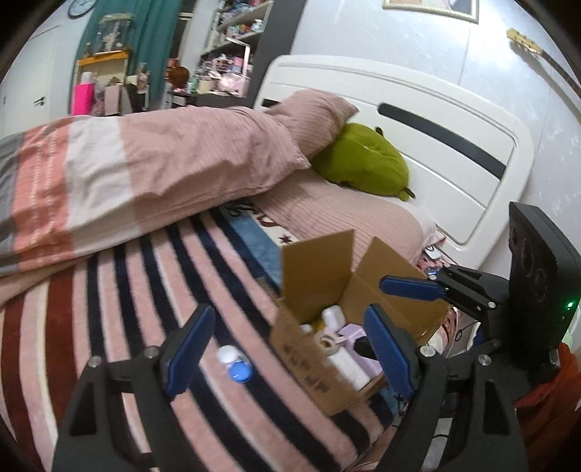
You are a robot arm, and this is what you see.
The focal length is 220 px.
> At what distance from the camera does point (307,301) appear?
31.2 centimetres
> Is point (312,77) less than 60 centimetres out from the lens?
No
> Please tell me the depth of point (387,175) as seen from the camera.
60.4 centimetres
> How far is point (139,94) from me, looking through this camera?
151.9 centimetres
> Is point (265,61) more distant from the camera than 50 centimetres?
Yes
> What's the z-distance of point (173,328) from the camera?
29.6 centimetres
